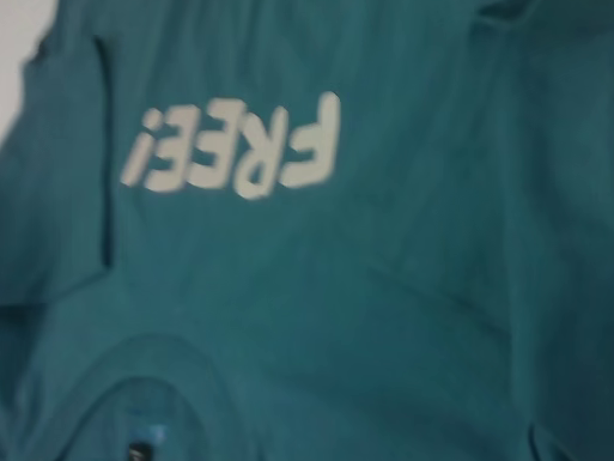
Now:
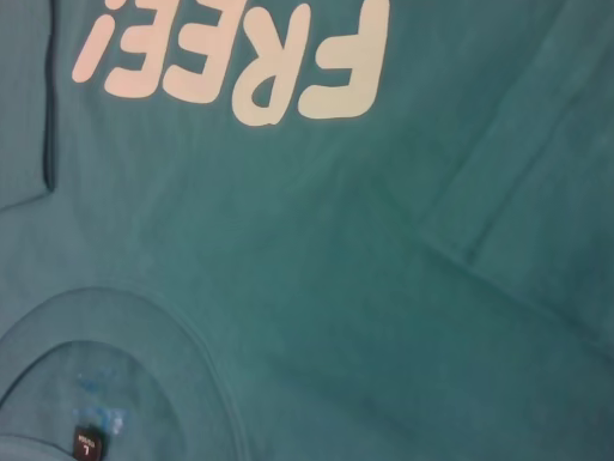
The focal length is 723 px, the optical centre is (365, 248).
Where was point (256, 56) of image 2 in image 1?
[250, 148]
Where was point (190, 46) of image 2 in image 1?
[204, 147]
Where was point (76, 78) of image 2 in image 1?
[124, 182]
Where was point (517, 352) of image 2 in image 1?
[432, 333]
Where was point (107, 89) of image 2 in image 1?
[146, 187]
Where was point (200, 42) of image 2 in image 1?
[211, 144]
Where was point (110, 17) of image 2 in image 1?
[147, 133]
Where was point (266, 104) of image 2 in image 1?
[258, 182]
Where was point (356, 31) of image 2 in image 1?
[315, 121]
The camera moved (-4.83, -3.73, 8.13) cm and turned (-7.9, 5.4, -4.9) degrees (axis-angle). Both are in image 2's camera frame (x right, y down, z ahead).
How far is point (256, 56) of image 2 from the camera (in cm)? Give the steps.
In image 1: (250, 148)
Lens distortion: small
Without the rotation = (250, 148) rotated by (7.9, -5.4, 4.9) degrees = (188, 28)
Shift in x = 188 - 256 = -68 px
Pixels from centre = 188 - 365 = -177 px
Depth = (focal length · move right - pixels from centre · move ahead) / shift = (723 · (-4.83) - (-177) · 8.13) / (-68) = (-3492.09 - (-1439.01)) / (-68) = -2053.08 / (-68) = 30.2 cm
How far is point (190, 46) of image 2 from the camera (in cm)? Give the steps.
In image 1: (204, 147)
Lens distortion: small
Without the rotation = (204, 147) rotated by (7.9, -5.4, 4.9) degrees = (139, 21)
Shift in x = 139 - 190 = -51 px
Pixels from centre = 139 - 365 = -226 px
Depth = (focal length · move right - pixels from centre · move ahead) / shift = (723 · (-4.83) - (-226) · 8.13) / (-51) = (-3492.09 - (-1837.38)) / (-51) = -1654.71 / (-51) = 32.4 cm
